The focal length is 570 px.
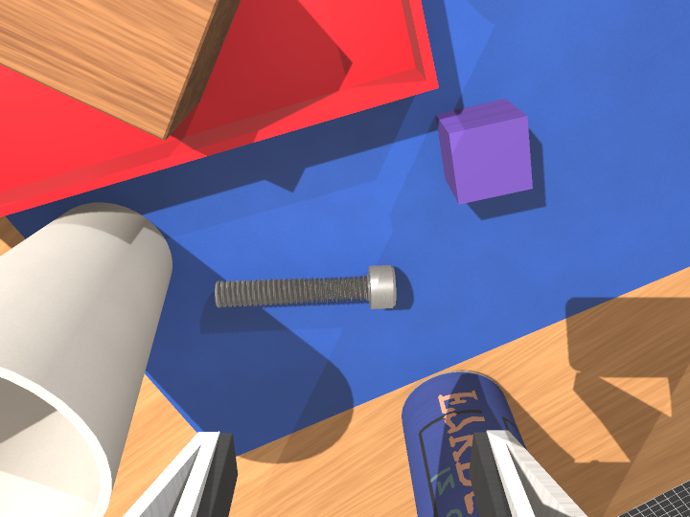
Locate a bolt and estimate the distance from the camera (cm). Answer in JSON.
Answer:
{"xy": [306, 290], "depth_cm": 24.2}

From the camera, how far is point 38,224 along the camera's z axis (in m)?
0.24

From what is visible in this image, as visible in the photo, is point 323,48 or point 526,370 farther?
point 526,370

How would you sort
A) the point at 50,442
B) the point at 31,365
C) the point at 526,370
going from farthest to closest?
the point at 526,370, the point at 50,442, the point at 31,365

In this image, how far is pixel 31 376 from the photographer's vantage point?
133 millimetres

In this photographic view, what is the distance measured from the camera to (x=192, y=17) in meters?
0.15

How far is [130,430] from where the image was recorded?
29.3 cm

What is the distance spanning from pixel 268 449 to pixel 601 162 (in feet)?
0.70

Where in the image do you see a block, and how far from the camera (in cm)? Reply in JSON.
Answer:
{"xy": [485, 150], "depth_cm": 20.1}

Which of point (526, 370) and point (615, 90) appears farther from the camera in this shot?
point (526, 370)

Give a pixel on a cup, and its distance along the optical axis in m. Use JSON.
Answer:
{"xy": [75, 355], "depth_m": 0.149}

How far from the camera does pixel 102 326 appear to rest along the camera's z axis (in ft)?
0.55

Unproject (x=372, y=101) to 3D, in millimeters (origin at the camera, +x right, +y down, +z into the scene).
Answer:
(9, -53, 191)

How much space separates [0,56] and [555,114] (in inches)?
7.40

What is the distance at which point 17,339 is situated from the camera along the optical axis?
140 mm

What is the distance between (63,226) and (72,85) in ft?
0.22

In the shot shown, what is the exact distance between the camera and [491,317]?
0.874 ft

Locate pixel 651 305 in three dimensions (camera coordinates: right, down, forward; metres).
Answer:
(0.143, 0.022, 0.266)

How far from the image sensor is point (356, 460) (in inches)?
12.09

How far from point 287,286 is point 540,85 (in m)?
0.13
